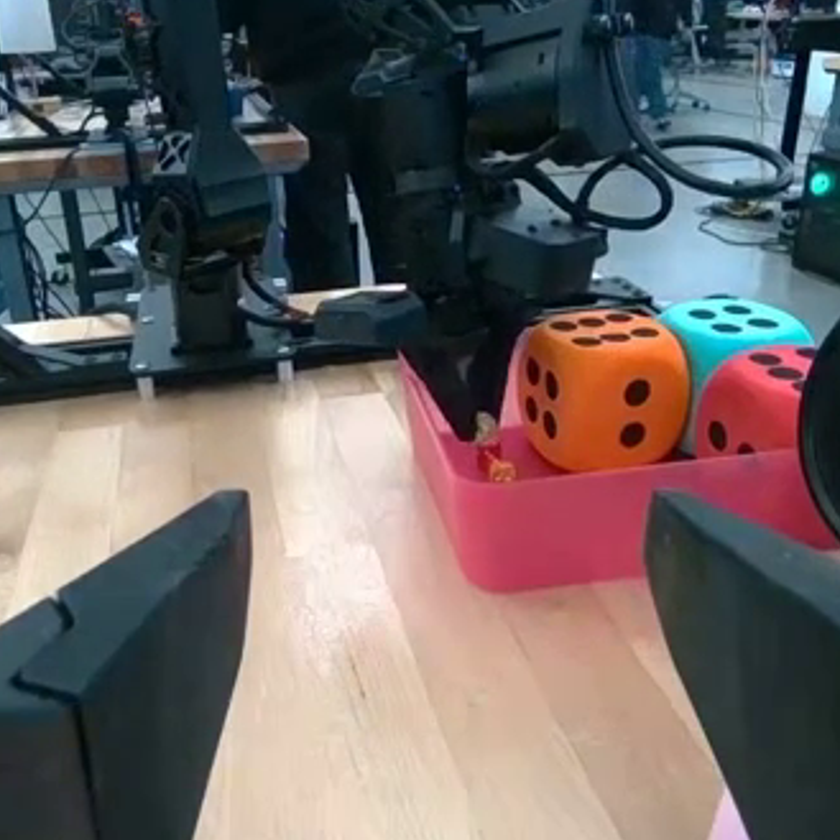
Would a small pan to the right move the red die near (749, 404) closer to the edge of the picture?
no
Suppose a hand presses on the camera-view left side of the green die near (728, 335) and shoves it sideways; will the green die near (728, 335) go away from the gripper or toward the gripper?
away from the gripper
